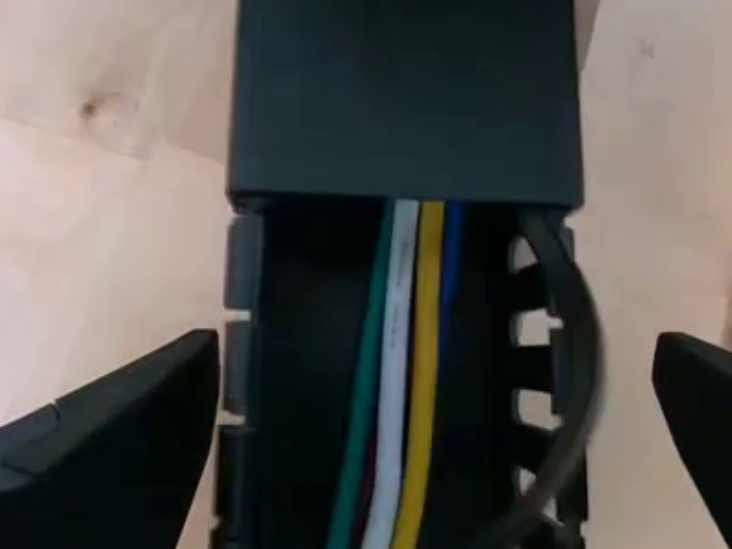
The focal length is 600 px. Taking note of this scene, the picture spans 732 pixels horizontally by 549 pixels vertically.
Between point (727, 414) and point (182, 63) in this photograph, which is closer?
point (727, 414)

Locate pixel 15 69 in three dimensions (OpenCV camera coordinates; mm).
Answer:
(-74, -43, 129)

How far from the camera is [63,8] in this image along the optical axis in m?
0.131

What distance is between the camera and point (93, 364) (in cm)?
12.2

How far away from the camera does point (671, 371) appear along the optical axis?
0.326 feet

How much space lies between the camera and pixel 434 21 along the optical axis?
86 mm

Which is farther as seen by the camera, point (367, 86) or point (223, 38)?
point (223, 38)

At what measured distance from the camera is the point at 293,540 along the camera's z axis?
0.387 feet

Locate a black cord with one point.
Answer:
(582, 347)

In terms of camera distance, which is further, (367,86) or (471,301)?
(471,301)

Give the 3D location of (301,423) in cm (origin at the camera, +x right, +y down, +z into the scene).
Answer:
(-1.3, 3.0, 12.1)

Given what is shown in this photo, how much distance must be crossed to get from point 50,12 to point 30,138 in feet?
0.095

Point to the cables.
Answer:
(416,386)

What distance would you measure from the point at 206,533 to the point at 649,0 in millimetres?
158

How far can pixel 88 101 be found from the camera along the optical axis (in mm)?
129

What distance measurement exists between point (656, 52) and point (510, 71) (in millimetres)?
79

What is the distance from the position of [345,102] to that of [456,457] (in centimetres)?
7.5

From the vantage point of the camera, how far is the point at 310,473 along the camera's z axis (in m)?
0.120

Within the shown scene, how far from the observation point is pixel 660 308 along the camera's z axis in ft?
0.436
